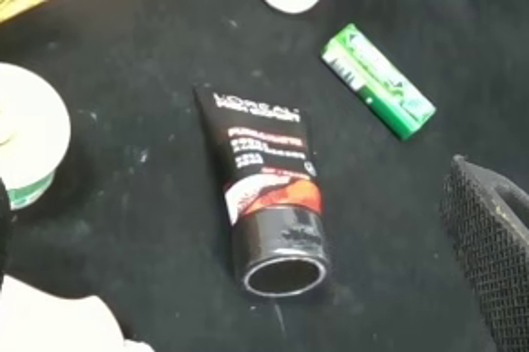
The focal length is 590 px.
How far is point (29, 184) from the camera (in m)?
0.26
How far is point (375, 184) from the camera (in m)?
0.37
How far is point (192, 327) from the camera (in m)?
0.30
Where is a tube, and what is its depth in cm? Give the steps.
Pixel: (256, 129)
Edges: (248, 99), (292, 294)
Apparent span = √((292 - 248)² + (294 - 99)²) = 200 px
Actual span ≈ 11.9 cm
Distance from the camera = focal length · actual span / apparent span = 590 · 11.9 / 200 = 35.1 cm
